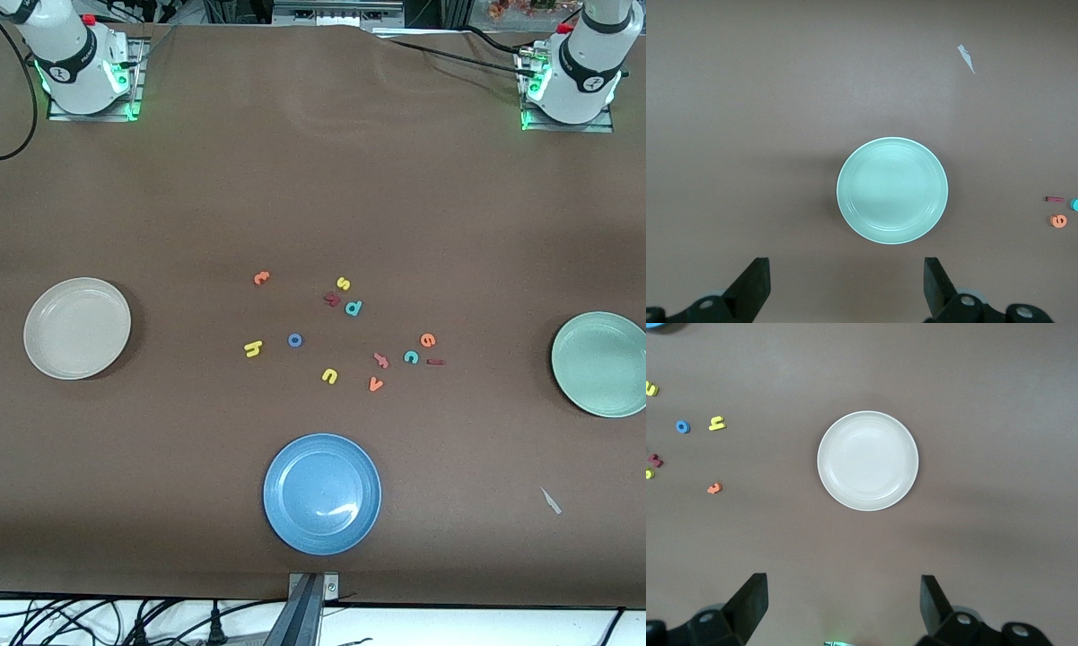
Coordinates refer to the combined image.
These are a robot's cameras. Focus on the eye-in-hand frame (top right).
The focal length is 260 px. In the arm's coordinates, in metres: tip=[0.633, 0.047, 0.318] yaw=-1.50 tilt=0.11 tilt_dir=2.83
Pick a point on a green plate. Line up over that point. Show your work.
Green plate: pixel (892, 191)
Going straight down, the gripper lands at: (865, 165)
Error right in the image ~ 0.049 m
Error up in the image ~ -0.049 m
Image right, in the arm's axes = (cos(yaw), sin(yaw)) = (cos(-1.50), sin(-1.50)) = (0.071, -0.997)
Image up, in the arm's axes = (-sin(yaw), cos(yaw)) = (0.997, 0.071)
Move = error right * image right + error up * image up = 0.049 * (0.071, -0.997) + (-0.049) * (0.997, 0.071) = (-0.045, -0.052) m
Goal = tip + move = (0.633, 0.047) + (-0.045, -0.052) = (0.588, -0.005) m
Distance to move = sqrt((-0.045)**2 + (-0.052)**2) = 0.069 m
Lined up already (within 0.02 m)? 0.069 >= 0.02, so no
